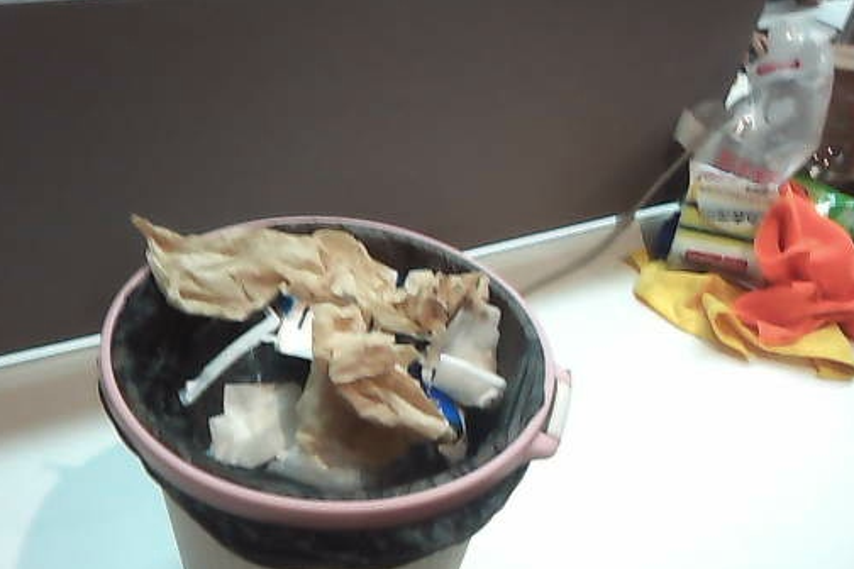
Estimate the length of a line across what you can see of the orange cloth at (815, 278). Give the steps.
Physical span ≈ 14.8 cm
Opposite edges: (788, 343), (839, 225)
Span in pixels = √((839 - 788)² + (343 - 225)²) = 129 px
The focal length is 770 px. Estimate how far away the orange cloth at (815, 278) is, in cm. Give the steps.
Distance from the camera = focal length · physical span / span in pixels = 770 · 14.8 / 129 = 88.3 cm
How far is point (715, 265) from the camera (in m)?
0.915
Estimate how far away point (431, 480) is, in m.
0.364
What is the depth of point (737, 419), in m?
0.794
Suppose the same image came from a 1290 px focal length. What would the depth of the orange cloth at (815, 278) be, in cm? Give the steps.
Distance from the camera = focal length · physical span / span in pixels = 1290 · 14.8 / 129 = 148.0 cm
